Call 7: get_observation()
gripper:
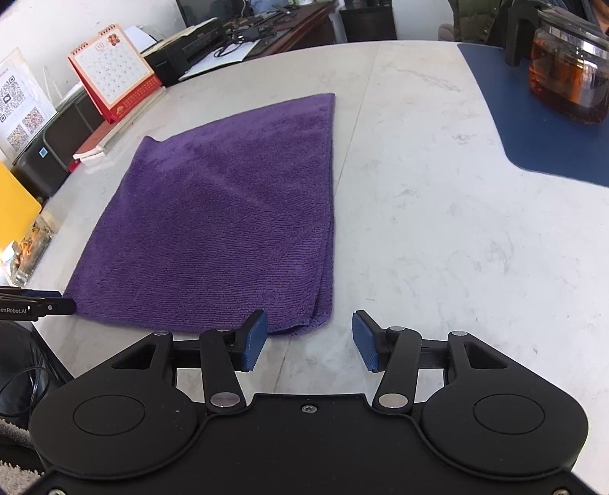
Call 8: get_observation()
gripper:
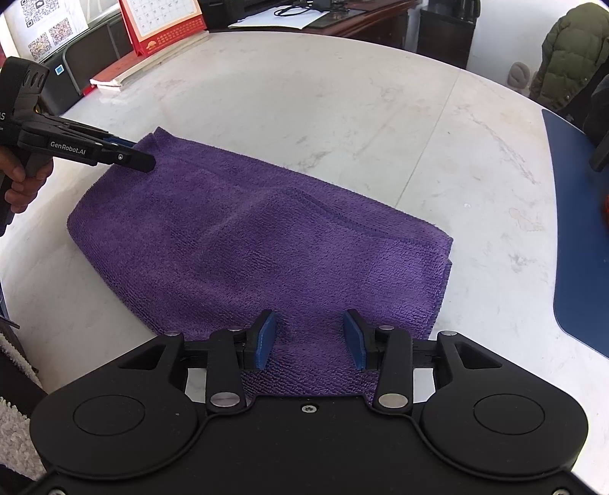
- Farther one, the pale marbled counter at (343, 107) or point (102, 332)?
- the pale marbled counter at (343, 107)
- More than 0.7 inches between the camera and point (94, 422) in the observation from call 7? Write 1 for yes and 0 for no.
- 1
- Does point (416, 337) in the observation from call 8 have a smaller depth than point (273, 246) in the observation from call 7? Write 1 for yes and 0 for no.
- 1
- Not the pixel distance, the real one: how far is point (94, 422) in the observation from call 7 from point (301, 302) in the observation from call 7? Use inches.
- roughly 5.8 inches
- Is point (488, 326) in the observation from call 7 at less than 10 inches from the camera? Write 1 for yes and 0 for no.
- 1
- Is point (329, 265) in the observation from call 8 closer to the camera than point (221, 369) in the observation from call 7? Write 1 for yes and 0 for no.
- 0
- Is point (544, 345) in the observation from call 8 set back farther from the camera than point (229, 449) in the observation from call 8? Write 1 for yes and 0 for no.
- 1
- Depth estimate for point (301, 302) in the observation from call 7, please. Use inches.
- roughly 7.1 inches
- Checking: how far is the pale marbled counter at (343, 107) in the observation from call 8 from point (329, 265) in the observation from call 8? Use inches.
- roughly 8.2 inches
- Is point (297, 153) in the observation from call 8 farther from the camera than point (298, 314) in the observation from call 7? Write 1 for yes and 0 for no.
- 1
